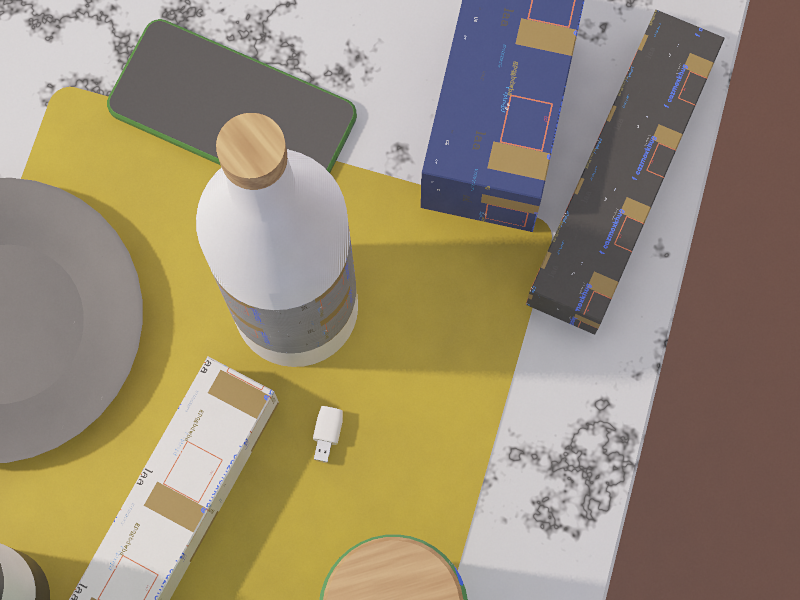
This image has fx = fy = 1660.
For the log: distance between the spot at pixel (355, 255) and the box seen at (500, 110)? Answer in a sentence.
As the crow flies, the spot at pixel (355, 255) to the box seen at (500, 110) is 13.1cm.
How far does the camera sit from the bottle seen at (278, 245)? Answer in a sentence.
The estimated depth of the bottle seen at (278, 245) from the camera is 79.6cm.
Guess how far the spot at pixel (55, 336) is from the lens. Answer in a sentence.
The estimated depth of the spot at pixel (55, 336) from the camera is 100.7cm.
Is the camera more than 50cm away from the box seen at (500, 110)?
yes
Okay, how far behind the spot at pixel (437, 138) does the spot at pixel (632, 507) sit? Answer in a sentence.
Along the viewing axis, the spot at pixel (632, 507) lies beyond the spot at pixel (437, 138) by 84.7cm.
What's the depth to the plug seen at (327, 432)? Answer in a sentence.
From the viewpoint of this photo, the plug seen at (327, 432) is 98.3cm away.
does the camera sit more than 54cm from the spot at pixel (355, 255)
yes
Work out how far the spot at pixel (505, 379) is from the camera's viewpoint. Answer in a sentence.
The depth of the spot at pixel (505, 379) is 100.4cm.
